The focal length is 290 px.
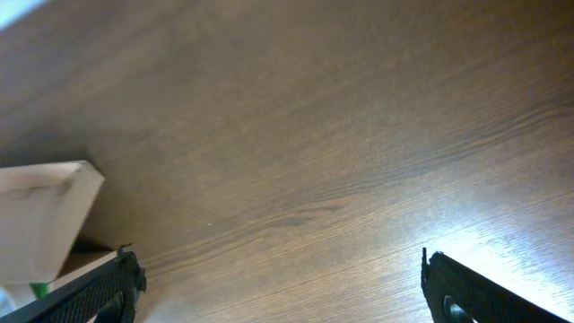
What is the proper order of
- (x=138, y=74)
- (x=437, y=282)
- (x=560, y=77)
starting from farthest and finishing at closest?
(x=138, y=74) → (x=560, y=77) → (x=437, y=282)

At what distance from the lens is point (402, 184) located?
0.348 meters

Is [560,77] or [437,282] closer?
[437,282]

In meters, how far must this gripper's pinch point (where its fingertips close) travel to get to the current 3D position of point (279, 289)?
0.313

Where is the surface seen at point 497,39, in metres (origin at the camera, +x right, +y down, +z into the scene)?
(0.240, -0.136, 0.324)

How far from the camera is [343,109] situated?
35.4 cm

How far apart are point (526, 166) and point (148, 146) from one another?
46.5cm

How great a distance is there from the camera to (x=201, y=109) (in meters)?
0.381

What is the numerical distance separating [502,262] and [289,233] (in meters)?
0.252

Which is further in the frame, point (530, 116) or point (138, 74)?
point (138, 74)

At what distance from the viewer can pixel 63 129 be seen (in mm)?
414

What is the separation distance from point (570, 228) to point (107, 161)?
0.580 m

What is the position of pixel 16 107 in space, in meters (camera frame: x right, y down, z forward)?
(-0.395, -0.078, 0.425)

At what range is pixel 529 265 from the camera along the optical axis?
13.07 inches

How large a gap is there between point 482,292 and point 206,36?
39.0 centimetres

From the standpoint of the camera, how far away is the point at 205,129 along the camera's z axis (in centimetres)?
38.1

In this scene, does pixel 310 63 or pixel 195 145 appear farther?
pixel 195 145

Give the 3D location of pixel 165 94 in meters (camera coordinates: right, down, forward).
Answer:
(-0.159, -0.088, 0.387)

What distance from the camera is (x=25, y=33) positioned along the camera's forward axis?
0.416 m

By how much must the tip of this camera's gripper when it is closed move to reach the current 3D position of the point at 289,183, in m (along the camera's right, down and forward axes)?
(0.006, -0.006, 0.274)

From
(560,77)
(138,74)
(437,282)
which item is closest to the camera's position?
(437,282)

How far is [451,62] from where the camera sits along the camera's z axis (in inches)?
13.09

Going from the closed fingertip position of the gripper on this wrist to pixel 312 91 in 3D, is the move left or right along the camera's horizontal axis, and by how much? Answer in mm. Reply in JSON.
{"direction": "right", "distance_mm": 35}

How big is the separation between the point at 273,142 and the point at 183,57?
163mm

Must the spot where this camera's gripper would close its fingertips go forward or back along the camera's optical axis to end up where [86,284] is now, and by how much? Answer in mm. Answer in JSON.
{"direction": "back", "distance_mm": 25}

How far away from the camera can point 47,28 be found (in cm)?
41.0

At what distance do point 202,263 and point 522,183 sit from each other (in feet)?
1.325
